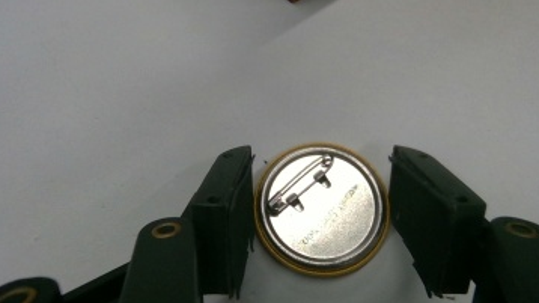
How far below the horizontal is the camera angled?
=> About 64°.
